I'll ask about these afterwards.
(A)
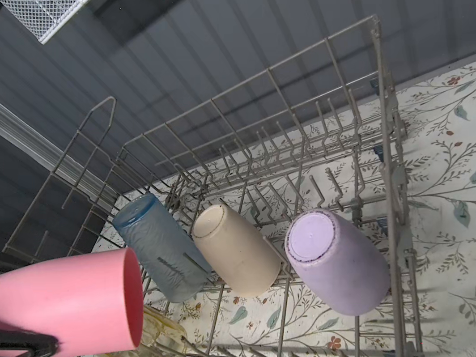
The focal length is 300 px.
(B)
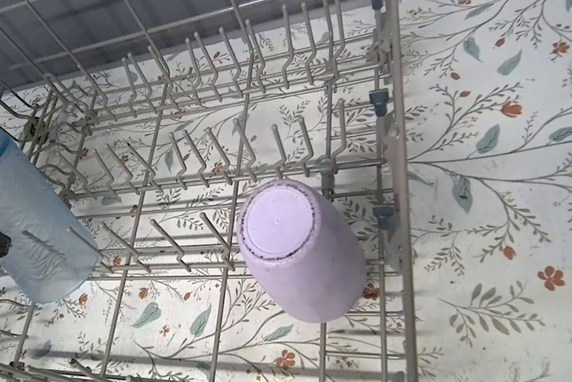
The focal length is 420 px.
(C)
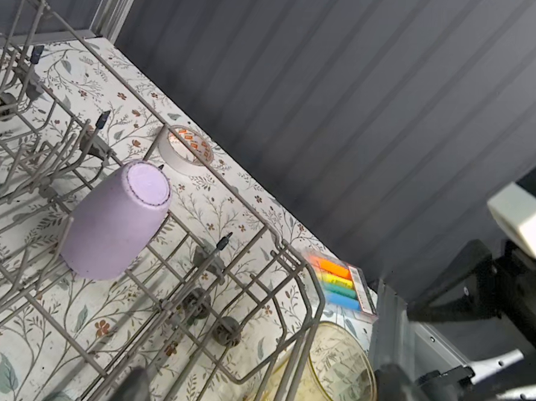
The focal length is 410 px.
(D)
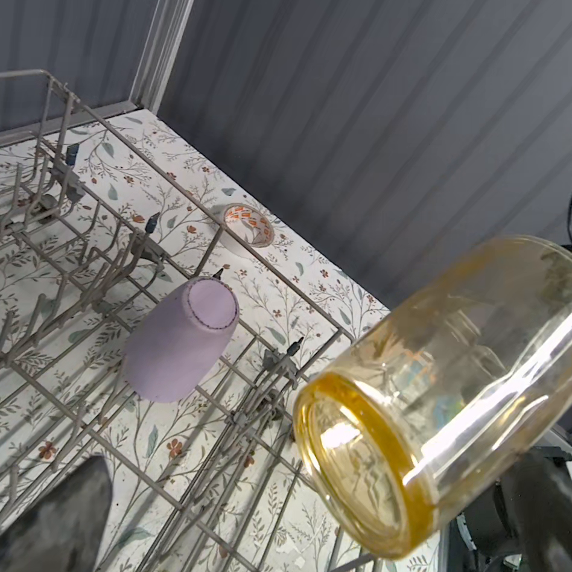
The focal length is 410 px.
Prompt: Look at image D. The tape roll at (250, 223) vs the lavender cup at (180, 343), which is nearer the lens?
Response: Looking at the tape roll at (250, 223) and the lavender cup at (180, 343), the camera sits closer to the lavender cup.

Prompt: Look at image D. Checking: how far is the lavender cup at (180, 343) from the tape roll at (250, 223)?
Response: The vector from the lavender cup at (180, 343) to the tape roll at (250, 223) has a length of 36.3 centimeters.

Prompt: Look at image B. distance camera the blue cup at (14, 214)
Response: The camera depth at the blue cup at (14, 214) is 35.0 centimeters.

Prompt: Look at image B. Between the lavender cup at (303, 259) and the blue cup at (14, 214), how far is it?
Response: The distance from the blue cup at (14, 214) to the lavender cup at (303, 259) is 25.0 centimeters.

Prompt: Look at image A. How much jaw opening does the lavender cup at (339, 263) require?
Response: The breadth of the lavender cup at (339, 263) is about 6.4 centimeters.

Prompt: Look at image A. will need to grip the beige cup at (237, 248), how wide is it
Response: The beige cup at (237, 248) has a width of 6.9 centimeters.

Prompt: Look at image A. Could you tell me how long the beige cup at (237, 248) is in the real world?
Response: The true length of the beige cup at (237, 248), not its pixel size, is 12.0 centimeters.

